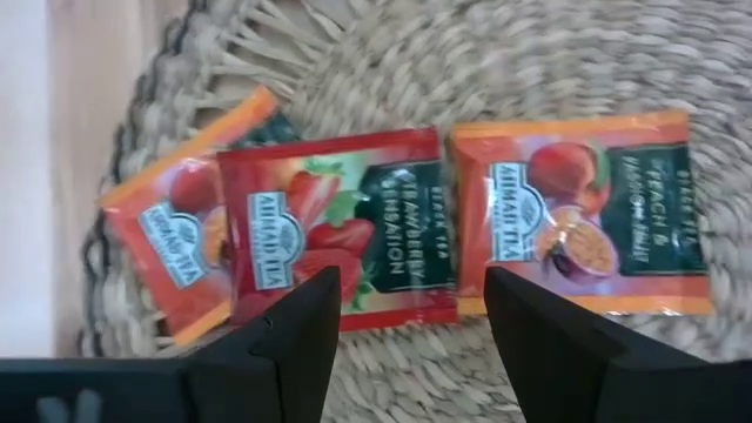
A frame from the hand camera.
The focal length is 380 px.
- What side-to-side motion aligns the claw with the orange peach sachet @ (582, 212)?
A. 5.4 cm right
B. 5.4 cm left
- A.
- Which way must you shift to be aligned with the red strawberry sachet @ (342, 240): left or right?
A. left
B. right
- A.
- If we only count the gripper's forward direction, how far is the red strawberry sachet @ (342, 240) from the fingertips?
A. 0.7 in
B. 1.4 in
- A.
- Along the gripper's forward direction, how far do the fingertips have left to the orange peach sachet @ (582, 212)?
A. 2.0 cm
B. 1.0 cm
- A.
